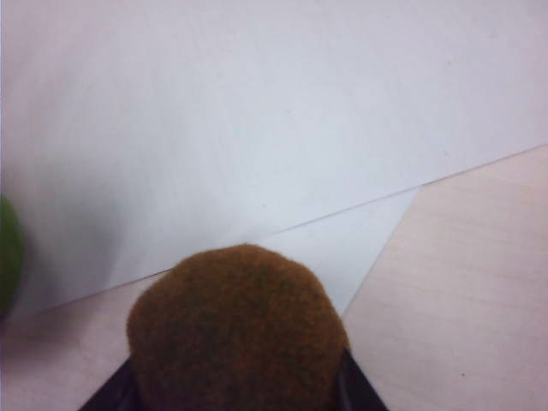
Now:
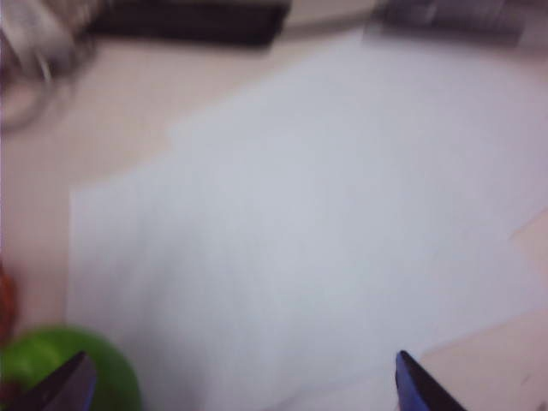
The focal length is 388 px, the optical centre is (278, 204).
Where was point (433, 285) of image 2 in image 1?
[439, 108]
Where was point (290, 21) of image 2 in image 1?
out of view
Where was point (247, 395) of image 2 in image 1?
[182, 244]
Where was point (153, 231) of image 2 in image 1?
[44, 32]
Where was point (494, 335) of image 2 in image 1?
[513, 169]
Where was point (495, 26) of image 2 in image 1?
out of view
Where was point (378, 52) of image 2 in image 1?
out of view
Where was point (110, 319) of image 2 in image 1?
out of view
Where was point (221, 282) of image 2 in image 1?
[145, 102]
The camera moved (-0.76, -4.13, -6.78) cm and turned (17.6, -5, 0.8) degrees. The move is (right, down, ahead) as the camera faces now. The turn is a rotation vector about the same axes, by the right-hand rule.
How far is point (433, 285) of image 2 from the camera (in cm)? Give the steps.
In image 1: (439, 108)
Lens distortion: small
With the camera's turn undone = (439, 108) rotated by (-17.6, 5, -0.8) degrees = (474, 225)
Shift in y = 225 − 285 = -60 px
Pixels from centre = 225 − 204 = 21 px
Depth = (focal length × move down − pixels from centre × move ahead) / shift = (388 × (-4.13) − 21 × (-6.78)) / (-60) = (-1602.44 − (-142.38)) / (-60) = -1460.06 / (-60) = 24.3 cm
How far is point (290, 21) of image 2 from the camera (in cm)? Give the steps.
In image 1: out of view, so can't triangulate
Depth ≈ 46.5 cm
